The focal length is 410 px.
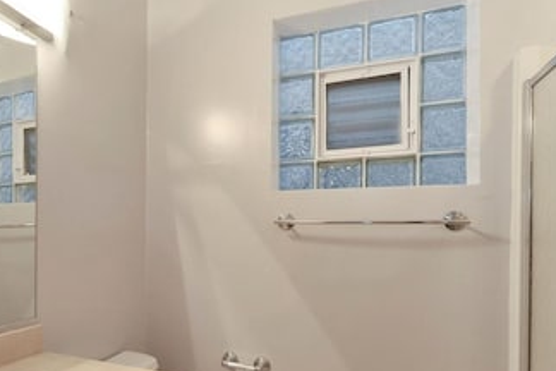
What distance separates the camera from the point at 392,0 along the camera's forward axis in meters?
1.84

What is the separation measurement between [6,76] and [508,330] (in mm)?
1873

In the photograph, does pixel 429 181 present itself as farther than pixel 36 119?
Yes

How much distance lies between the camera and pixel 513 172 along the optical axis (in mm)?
1627

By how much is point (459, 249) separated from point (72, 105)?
1.50 metres

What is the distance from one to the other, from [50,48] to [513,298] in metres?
1.80

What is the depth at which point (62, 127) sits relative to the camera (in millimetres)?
1398

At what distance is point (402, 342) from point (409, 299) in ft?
0.54

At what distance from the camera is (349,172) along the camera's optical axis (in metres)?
1.91

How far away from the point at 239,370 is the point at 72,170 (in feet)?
3.59

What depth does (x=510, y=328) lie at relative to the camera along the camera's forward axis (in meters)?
1.58

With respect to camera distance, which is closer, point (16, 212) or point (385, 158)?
point (16, 212)

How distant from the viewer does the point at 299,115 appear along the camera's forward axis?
196cm

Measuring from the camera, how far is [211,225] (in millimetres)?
1825

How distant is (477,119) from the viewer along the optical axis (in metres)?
1.73

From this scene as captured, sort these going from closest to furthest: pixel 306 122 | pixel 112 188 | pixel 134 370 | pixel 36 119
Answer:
pixel 134 370 → pixel 36 119 → pixel 112 188 → pixel 306 122

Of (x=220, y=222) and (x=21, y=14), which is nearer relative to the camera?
(x=21, y=14)

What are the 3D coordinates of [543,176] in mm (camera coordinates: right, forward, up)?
(760, 1490, 9)

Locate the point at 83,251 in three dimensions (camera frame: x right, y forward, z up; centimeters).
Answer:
(-76, 146, -25)

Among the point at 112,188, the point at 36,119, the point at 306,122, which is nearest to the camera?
the point at 36,119

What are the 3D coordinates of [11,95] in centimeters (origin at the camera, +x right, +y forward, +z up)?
(-86, 121, 29)

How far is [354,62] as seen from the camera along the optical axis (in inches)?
77.2

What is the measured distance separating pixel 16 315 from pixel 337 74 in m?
1.60
